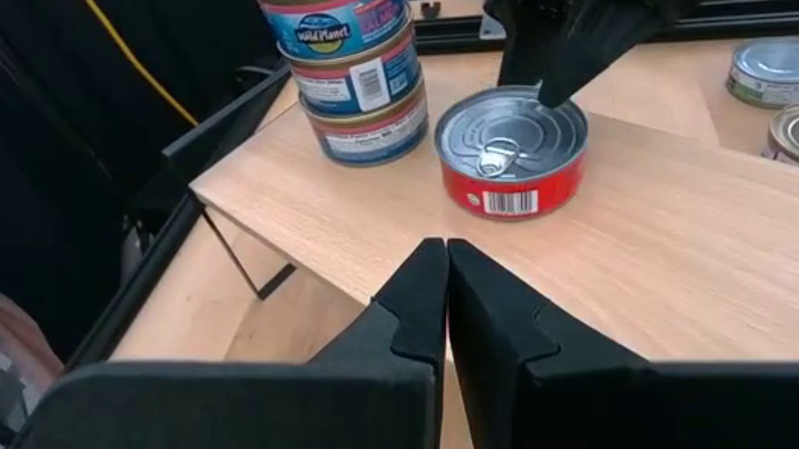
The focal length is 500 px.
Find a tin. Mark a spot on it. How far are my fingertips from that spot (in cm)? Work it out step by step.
Where the fingertips would meet: pixel (442, 268), depth ≈ 11.0 cm
Tin: pixel (509, 141), depth ≈ 27.5 cm
Forward = object depth − fingertip depth = 27.5 − 11.0 = 16.5 cm
Right of the fingertips ≈ 5.2 cm
Down from the fingertips ≈ -4.2 cm
Total distance = √(forward² + right² + down²) = √(16.5² + 5.2² + (-4.2)²) = 17.8 cm
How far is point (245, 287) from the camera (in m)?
0.48
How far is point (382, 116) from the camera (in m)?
0.31
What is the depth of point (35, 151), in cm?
140.7
